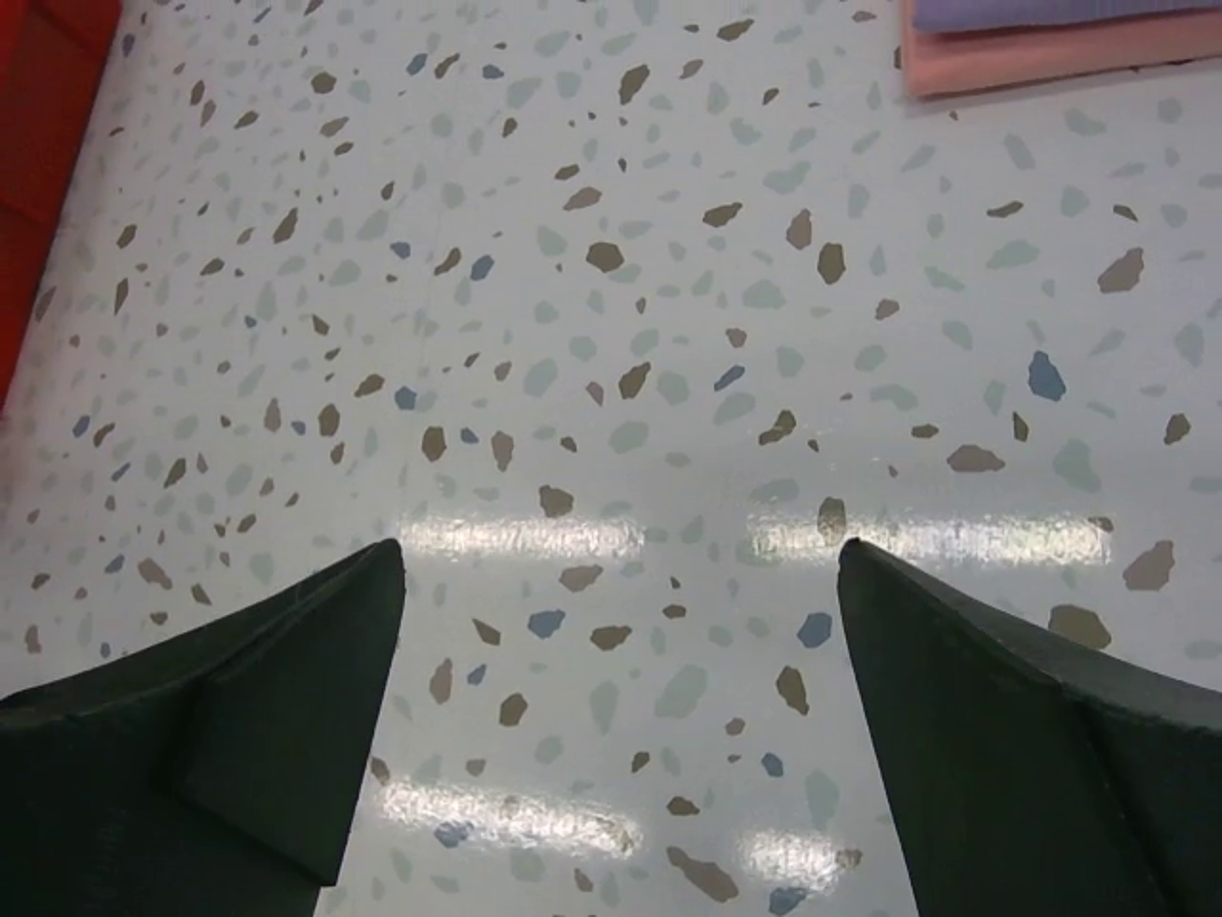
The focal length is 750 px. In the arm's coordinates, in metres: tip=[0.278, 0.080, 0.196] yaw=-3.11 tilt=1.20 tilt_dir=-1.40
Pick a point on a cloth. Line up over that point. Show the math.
Cloth: pixel (982, 58)
Spot straight below the gripper: (771, 635)
Offset right in the image ~ 0.108 m
Offset up in the image ~ 0.235 m
Image right, in the arm's axes = (cos(yaw), sin(yaw)) = (cos(-3.11), sin(-3.11)) = (-1.000, -0.032)
Image up, in the arm's axes = (-sin(yaw), cos(yaw)) = (0.032, -1.000)
Move = offset right * image right + offset up * image up = 0.108 * (-1.000, -0.032) + 0.235 * (0.032, -1.000) = (-0.100, -0.238) m
Goal = tip + move = (0.278, 0.080) + (-0.100, -0.238) = (0.178, -0.158) m
Length of the move = sqrt((-0.100)**2 + (-0.238)**2) = 0.258 m
Already lined up (within 0.02 m)? 0.258 >= 0.02, so no
